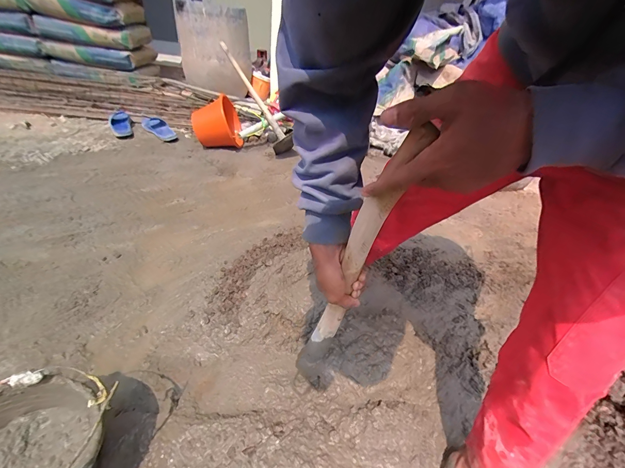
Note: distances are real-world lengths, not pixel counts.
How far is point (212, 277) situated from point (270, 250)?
212 millimetres

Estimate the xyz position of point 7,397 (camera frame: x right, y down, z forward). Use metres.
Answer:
(-0.588, 0.316, 0.586)

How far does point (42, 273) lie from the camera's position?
103.3 centimetres

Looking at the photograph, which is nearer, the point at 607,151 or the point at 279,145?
the point at 607,151

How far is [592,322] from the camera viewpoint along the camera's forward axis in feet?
1.211

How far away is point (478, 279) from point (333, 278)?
2.565 feet

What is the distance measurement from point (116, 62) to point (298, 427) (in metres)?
2.637

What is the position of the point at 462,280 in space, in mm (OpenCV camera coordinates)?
(494, 153, 1008)

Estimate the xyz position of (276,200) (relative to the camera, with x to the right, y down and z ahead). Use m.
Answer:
(-0.172, -0.157, 1.440)

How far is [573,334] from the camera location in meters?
0.380

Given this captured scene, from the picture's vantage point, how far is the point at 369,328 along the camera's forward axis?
710 millimetres

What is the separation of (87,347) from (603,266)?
1124 millimetres

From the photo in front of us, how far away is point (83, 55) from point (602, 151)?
2.927m

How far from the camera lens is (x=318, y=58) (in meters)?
0.303

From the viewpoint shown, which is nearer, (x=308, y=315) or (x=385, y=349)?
(x=385, y=349)

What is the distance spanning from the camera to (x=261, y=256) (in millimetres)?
1052

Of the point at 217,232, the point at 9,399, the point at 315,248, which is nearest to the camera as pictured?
the point at 315,248

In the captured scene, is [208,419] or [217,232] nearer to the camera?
[208,419]

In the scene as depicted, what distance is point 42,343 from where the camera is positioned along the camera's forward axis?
2.821ft

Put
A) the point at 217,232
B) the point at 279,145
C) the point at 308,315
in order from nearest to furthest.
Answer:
the point at 308,315
the point at 217,232
the point at 279,145

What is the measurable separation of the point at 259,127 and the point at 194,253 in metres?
0.993

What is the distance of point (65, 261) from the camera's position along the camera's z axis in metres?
1.087

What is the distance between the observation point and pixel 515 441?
47.0cm
